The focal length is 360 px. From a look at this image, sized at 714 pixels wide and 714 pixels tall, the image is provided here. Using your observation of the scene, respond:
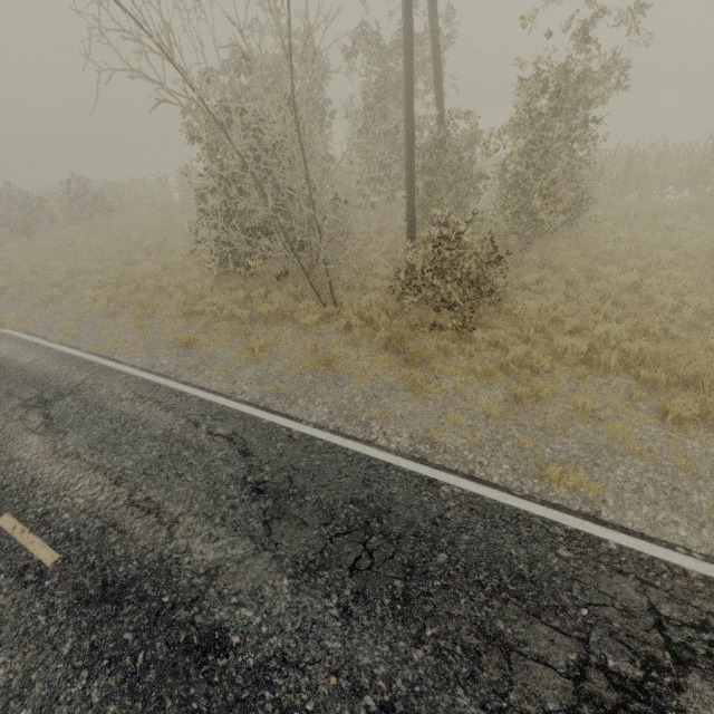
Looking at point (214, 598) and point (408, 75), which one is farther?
point (408, 75)

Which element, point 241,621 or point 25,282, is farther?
point 25,282

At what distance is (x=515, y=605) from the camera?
425cm

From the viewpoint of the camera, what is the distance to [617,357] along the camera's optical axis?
7.22 m

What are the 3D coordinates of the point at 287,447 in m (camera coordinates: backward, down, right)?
(-6.59, 1.68, -1.29)

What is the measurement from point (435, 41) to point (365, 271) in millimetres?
6272

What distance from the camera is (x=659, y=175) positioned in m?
13.2

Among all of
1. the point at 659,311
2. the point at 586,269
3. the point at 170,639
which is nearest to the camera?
the point at 170,639

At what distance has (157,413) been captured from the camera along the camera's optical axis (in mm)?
7785

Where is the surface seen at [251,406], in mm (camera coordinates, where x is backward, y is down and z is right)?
(-7641, 1063, -2256)

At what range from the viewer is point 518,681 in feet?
12.2

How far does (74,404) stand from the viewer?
840 cm

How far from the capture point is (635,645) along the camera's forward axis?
12.6 feet

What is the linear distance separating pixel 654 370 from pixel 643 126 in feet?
84.7

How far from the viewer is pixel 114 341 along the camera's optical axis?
10859mm

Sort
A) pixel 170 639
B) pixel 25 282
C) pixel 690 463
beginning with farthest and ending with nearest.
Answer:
pixel 25 282, pixel 690 463, pixel 170 639

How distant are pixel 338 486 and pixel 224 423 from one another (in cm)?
293

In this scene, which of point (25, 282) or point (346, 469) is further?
point (25, 282)

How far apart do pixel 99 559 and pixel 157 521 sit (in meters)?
0.86

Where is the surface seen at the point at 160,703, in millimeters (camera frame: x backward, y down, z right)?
(-3980, 3862, -2195)

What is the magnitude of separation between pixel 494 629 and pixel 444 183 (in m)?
11.9

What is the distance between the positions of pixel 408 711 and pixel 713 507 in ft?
15.8

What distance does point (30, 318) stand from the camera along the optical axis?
13.0m
